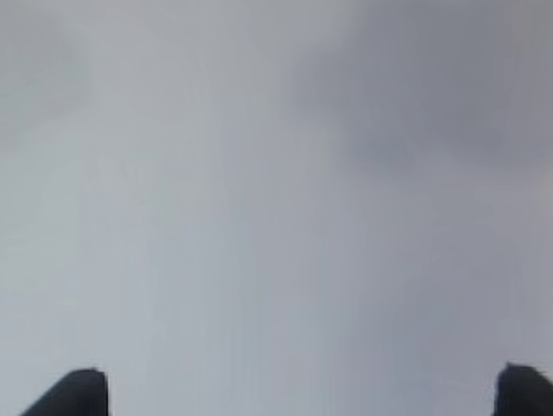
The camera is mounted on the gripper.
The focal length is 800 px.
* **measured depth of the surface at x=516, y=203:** 294 millimeters.
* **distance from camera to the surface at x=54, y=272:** 278 millimeters.
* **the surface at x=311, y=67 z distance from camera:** 284 millimeters.
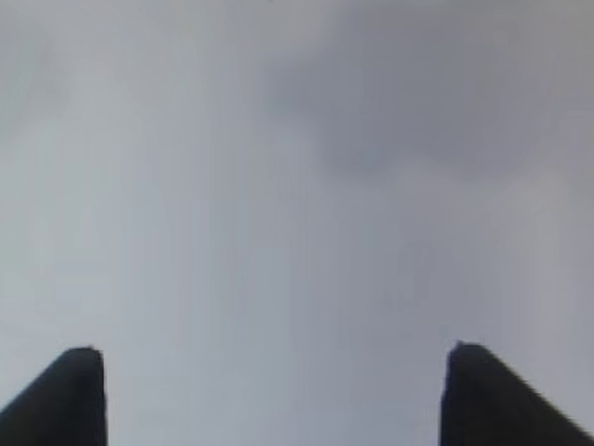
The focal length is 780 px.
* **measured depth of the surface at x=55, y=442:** 93 millimeters.
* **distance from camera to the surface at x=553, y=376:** 292 millimeters.
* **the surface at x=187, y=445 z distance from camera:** 273 millimeters.
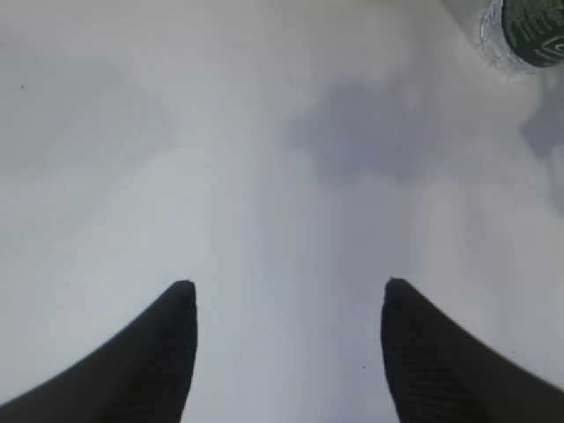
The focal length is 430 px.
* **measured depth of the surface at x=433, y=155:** 278 millimeters.
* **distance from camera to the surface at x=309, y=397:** 278 millimeters.
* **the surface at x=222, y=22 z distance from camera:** 261 millimeters.
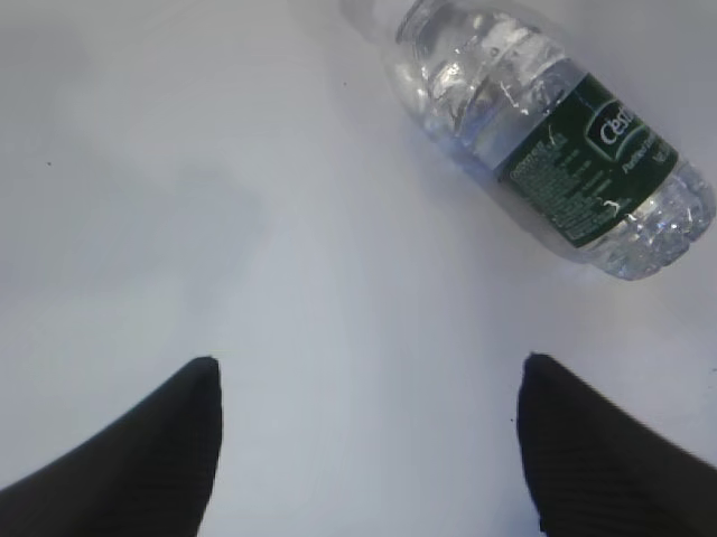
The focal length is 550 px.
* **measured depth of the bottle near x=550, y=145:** 233 millimeters.
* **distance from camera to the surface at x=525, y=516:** 286 millimeters.
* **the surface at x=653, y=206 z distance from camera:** 230 millimeters.
